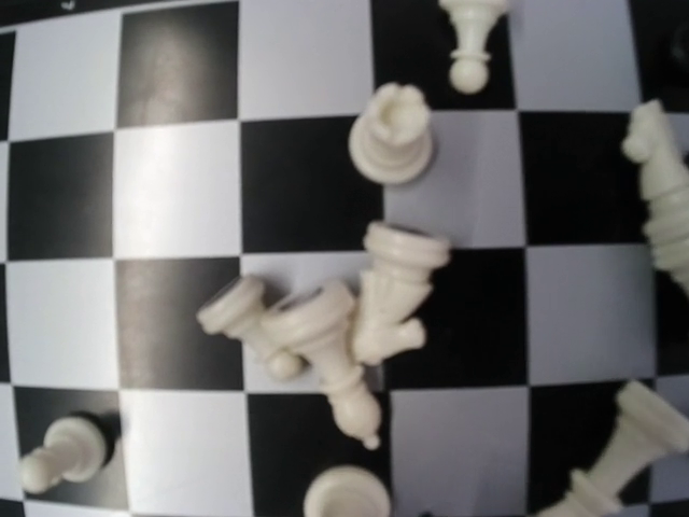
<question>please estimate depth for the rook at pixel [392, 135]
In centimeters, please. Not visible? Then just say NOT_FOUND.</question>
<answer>approximately 9.6 cm</answer>
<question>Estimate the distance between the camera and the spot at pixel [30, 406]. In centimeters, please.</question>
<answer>approximately 12.7 cm</answer>
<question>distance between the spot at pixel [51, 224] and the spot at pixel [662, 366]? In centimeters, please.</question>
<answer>approximately 15.3 cm</answer>
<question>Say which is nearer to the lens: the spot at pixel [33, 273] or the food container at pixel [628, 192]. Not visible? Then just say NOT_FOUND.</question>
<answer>NOT_FOUND</answer>
